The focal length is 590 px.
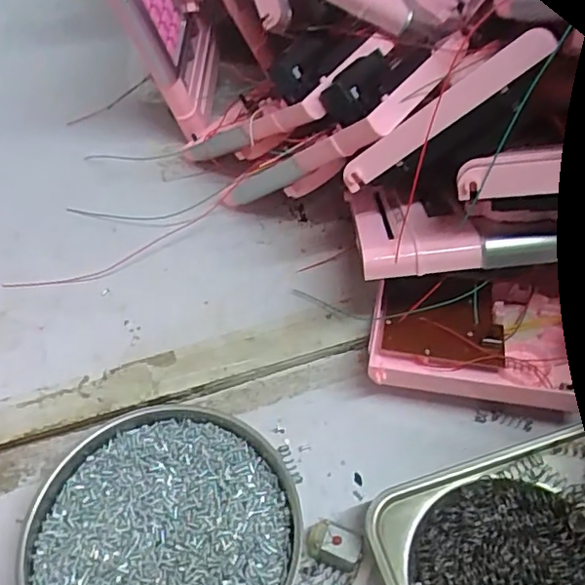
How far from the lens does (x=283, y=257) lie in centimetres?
43.4

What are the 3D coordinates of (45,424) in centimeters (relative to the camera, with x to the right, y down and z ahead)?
(-14.6, 7.8, 34.8)

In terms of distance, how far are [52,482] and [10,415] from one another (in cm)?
5.8

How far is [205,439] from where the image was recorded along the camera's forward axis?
33.7cm

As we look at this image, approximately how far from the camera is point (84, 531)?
30.5 centimetres

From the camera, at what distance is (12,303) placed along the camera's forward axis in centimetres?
40.2

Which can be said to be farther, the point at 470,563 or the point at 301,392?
the point at 301,392

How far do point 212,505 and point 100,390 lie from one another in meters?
0.101

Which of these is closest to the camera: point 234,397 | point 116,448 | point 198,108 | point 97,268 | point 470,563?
point 470,563

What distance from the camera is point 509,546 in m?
0.287

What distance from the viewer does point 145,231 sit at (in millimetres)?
447

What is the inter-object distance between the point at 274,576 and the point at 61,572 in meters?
0.105

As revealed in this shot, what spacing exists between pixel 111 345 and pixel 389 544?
0.683ft

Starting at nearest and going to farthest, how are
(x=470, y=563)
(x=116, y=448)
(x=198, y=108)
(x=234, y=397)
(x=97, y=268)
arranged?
1. (x=470, y=563)
2. (x=116, y=448)
3. (x=234, y=397)
4. (x=97, y=268)
5. (x=198, y=108)

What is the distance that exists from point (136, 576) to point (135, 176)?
314mm

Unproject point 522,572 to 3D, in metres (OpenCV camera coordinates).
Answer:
(0.109, 0.133, 0.279)

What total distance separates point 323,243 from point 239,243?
63 mm

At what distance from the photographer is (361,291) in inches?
16.43

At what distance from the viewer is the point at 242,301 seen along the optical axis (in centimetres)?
40.8

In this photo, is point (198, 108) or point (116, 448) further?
point (198, 108)

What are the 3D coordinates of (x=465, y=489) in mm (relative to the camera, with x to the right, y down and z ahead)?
(89, 102, 304)

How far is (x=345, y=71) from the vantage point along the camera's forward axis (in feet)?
1.232

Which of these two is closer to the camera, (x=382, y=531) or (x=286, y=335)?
(x=382, y=531)
